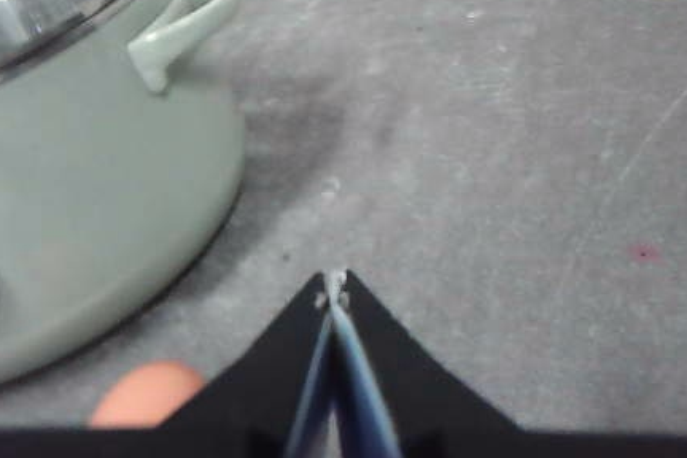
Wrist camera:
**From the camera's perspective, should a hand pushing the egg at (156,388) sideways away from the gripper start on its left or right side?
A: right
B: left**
A

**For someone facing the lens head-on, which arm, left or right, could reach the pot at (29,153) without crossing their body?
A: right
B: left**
A

